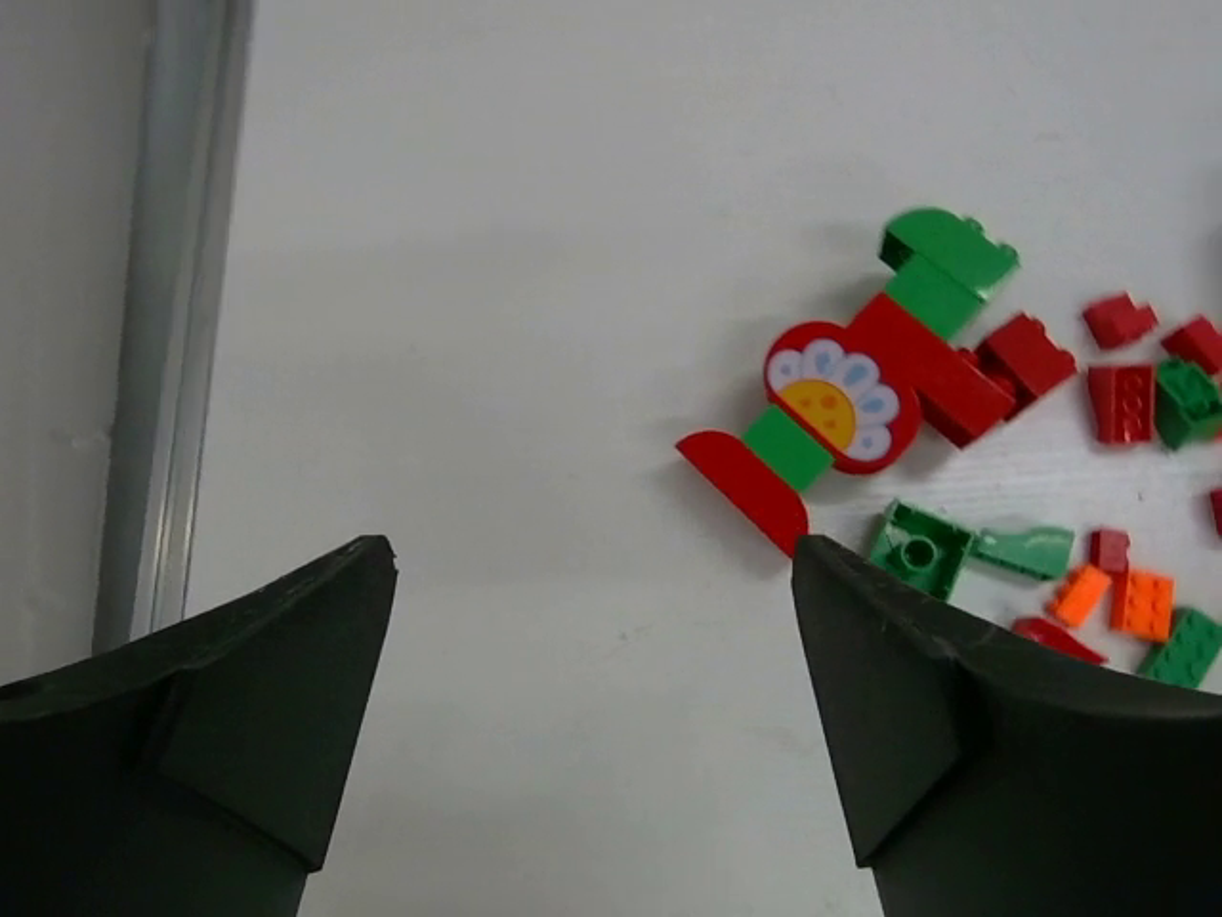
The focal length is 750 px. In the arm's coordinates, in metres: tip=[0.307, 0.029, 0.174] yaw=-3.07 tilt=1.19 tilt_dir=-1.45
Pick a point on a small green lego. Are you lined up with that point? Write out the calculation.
Small green lego: at (1037, 553)
Going straight down, the gripper lands at: (655, 625)
Offset right in the image ≈ 0.146 m
Offset up in the image ≈ 0.022 m
Image right, in the arm's axes = (cos(yaw), sin(yaw)) = (cos(-3.07), sin(-3.07)) = (-0.997, -0.072)
Image up, in the arm's axes = (-sin(yaw), cos(yaw)) = (0.072, -0.997)
Move = offset right * image right + offset up * image up = 0.146 * (-0.997, -0.072) + 0.022 * (0.072, -0.997) = (-0.144, -0.032) m
Target = tip + move = (0.307, 0.029) + (-0.144, -0.032) = (0.163, -0.003) m
Distance to move = sqrt((-0.144)^2 + (-0.032)^2) = 0.148 m
Lined up (within 0.02 m)? 0.148 >= 0.02, so no
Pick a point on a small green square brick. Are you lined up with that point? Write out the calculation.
Small green square brick: at (774, 438)
Going straight down, the gripper lands at: (655, 625)
Offset right in the image ≈ 0.050 m
Offset up in the image ≈ 0.065 m
Image right, in the arm's axes = (cos(yaw), sin(yaw)) = (cos(-3.07), sin(-3.07)) = (-0.997, -0.072)
Image up, in the arm's axes = (-sin(yaw), cos(yaw)) = (0.072, -0.997)
Move = offset right * image right + offset up * image up = 0.050 * (-0.997, -0.072) + 0.065 * (0.072, -0.997) = (-0.045, -0.068) m
Target = tip + move = (0.307, 0.029) + (-0.045, -0.068) = (0.262, -0.039) m
Distance to move = sqrt((-0.045)^2 + (-0.068)^2) = 0.082 m
Lined up (within 0.02 m)? 0.082 >= 0.02, so no
